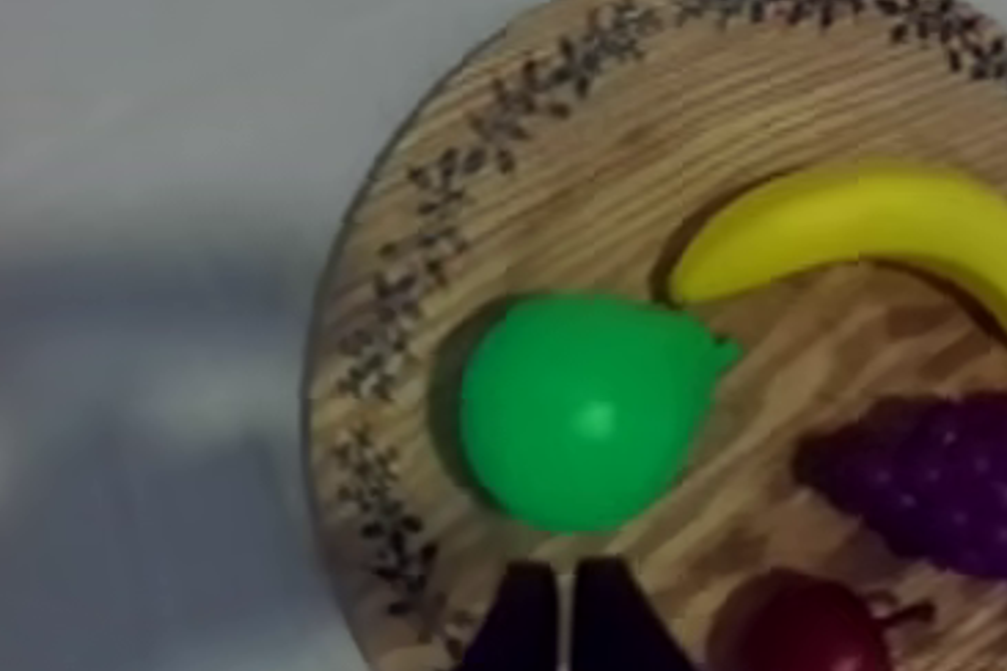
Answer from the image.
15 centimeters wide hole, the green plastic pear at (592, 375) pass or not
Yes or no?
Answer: Yes.
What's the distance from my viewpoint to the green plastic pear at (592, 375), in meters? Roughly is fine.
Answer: About 0.29 meters.
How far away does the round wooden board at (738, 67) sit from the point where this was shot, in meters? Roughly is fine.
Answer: About 0.34 meters.
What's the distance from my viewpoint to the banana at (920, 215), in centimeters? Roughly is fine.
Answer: About 32 centimeters.
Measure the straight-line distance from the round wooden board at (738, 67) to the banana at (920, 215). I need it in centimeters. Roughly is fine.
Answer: About 8 centimeters.
